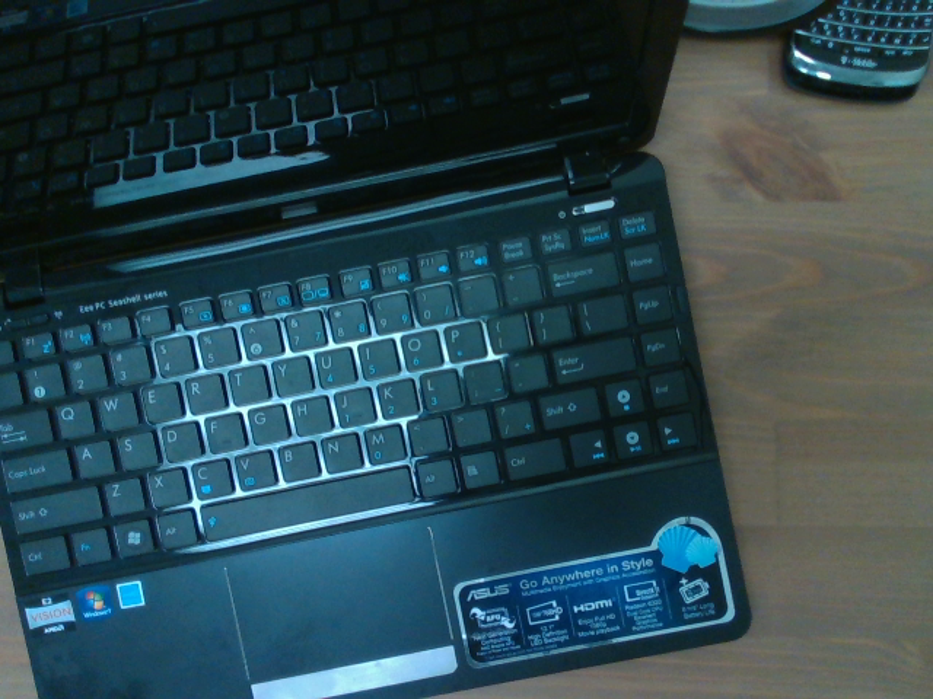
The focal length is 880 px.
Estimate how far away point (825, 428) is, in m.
0.382
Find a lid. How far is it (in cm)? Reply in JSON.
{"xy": [321, 102], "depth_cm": 38.4}
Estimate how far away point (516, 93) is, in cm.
37.7
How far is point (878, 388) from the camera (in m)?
0.383
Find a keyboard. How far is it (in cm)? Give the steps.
Position in the image: (365, 393)
Edges: (312, 242), (366, 519)
Size in the image = √((366 − 312)² + (519 − 242)²) = 282 px
True size ≈ 11.9 cm
Depth = focal length × true size / size in the image = 880 × 11.9 / 282 = 37.1 cm
